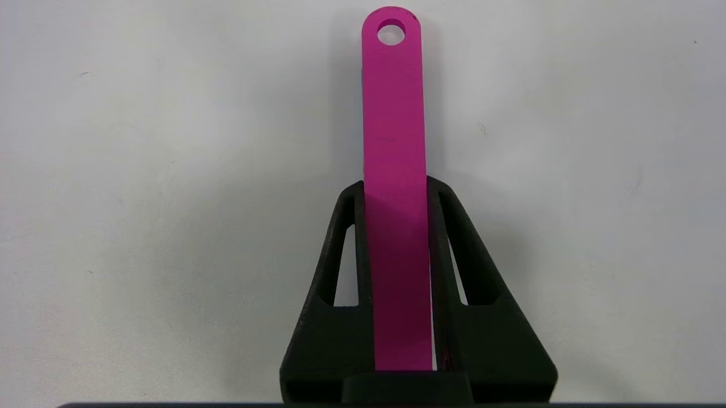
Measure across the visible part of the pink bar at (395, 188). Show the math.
Real size ~ 1.9 cm
Endpoints: (365, 189), (426, 187)
Apparent size = sqrt((426 - 365)**2 + (189 - 187)**2) = 61 px
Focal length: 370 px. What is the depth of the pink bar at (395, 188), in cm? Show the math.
Distance from the camera = focal length * real size / apparent size = 370 * 1.9 / 61 = 11.5 cm
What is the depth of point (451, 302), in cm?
8.4
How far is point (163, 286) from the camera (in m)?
0.12
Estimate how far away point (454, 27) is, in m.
0.14
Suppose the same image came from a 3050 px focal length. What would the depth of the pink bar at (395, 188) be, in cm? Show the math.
Distance from the camera = focal length * real size / apparent size = 3050 * 1.9 / 61 = 95.0 cm
